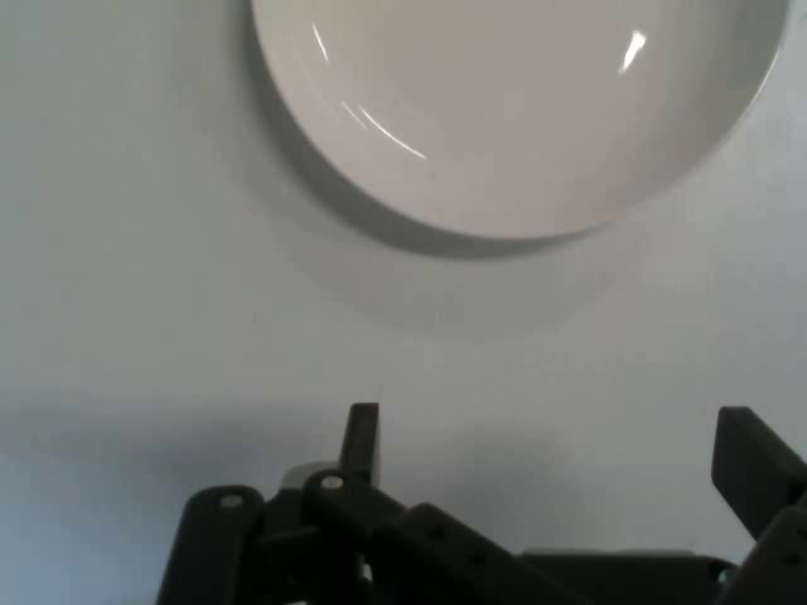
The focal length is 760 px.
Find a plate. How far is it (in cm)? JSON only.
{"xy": [517, 112], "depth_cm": 28.3}
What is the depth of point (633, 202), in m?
0.267
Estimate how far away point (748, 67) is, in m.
0.266
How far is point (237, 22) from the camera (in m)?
0.295
